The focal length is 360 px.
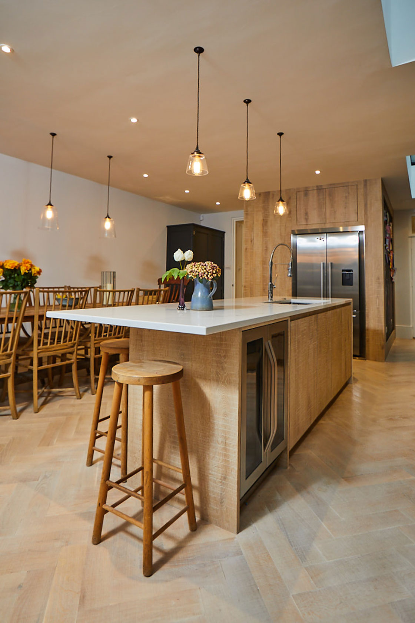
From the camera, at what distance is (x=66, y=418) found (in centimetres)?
278

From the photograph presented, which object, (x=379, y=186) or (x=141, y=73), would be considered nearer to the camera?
(x=141, y=73)

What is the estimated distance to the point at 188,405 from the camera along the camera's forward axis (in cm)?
167

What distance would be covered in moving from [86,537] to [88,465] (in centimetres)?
60

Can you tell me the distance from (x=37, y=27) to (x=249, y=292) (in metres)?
4.64

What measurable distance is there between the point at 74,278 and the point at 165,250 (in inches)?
85.2

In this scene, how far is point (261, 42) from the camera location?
230 cm

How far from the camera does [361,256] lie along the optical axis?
5383 mm

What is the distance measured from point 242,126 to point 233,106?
0.41 metres

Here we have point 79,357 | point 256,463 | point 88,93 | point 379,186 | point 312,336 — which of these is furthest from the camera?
point 379,186

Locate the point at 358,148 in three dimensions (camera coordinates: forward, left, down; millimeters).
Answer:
(4062, -1701, -1834)

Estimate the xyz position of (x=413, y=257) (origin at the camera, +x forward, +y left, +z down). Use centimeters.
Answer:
(727, -414, -108)

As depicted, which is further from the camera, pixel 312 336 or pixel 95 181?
pixel 95 181

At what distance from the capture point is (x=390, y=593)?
4.03 ft

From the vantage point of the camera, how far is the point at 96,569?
1.33 meters

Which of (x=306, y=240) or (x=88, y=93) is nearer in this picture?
(x=88, y=93)

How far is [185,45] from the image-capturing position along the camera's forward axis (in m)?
2.34

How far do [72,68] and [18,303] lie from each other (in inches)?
75.0

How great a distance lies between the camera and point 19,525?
156 cm

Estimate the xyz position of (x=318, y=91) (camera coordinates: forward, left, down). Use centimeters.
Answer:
(288, -89, -175)

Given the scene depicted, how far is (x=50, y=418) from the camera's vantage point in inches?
110

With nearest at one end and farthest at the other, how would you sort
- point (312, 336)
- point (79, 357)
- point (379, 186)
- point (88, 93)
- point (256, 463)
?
point (256, 463) → point (312, 336) → point (88, 93) → point (79, 357) → point (379, 186)

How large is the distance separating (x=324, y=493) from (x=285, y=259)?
4.69 metres
